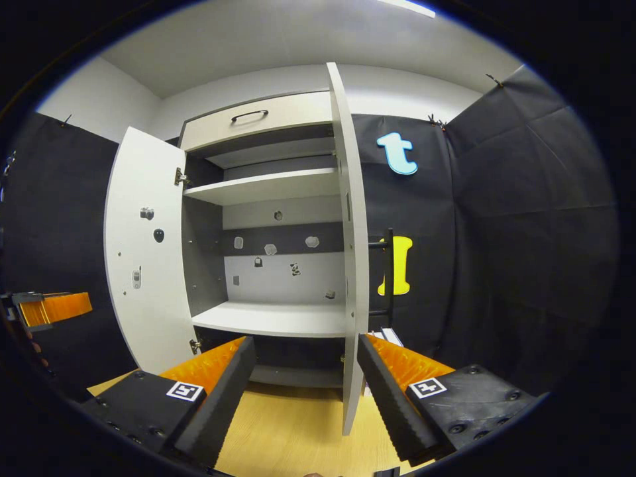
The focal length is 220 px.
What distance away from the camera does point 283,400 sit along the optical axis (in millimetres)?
457

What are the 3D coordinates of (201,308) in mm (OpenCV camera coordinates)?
(-373, 255, 571)

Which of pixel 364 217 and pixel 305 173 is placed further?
pixel 305 173

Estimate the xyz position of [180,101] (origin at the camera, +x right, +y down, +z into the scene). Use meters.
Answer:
(-1.024, -1.218, 1.025)

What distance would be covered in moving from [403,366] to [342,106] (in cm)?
30.3

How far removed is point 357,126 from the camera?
82.7cm

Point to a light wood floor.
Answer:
[289, 437]

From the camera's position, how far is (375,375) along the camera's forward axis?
9.7cm

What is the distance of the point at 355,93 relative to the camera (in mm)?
885

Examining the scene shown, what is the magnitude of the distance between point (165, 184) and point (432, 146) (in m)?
1.059

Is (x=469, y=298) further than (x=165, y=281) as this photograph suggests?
Yes

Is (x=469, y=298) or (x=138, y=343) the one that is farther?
(x=469, y=298)

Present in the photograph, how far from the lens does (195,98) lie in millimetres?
1013

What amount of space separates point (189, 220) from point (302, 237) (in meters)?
0.385

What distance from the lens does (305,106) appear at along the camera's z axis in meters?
0.505

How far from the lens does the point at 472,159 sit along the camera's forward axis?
0.670 m

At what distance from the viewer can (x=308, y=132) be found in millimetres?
551

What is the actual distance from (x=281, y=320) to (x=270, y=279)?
0.216 metres
